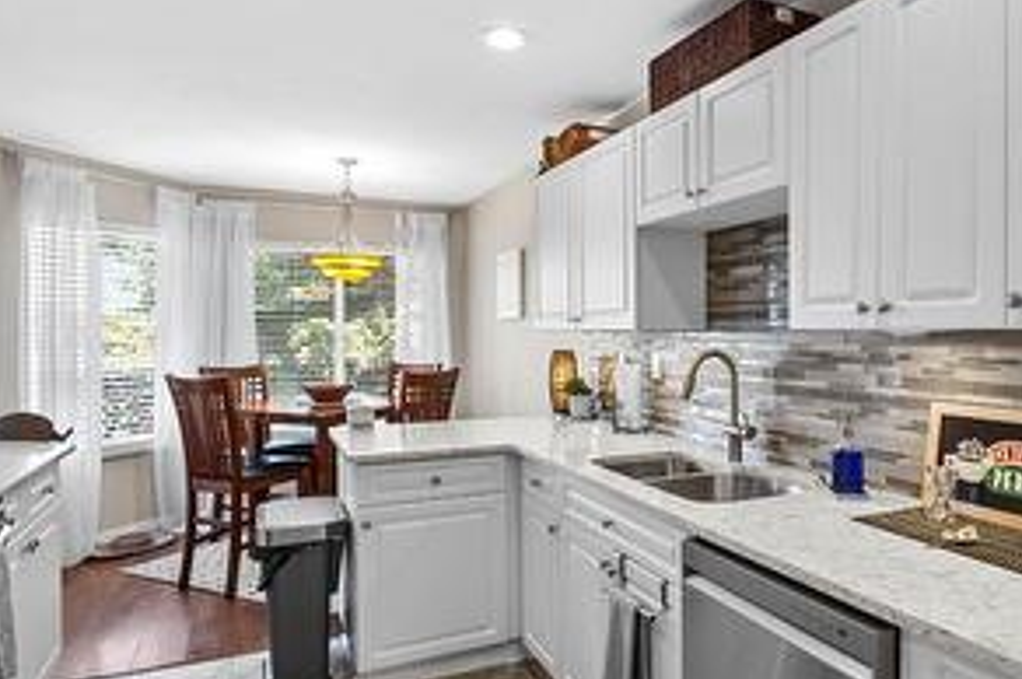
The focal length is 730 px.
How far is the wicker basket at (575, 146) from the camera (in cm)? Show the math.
Edge pixels: (538, 170), (616, 129)
Real span ≈ 40.4 cm
Apparent span = sqrt((616 - 538)^2 + (170 - 129)^2) = 88 px
Distance = focal length * real span / apparent span = 730 * 40.4 / 88 = 335.1 cm
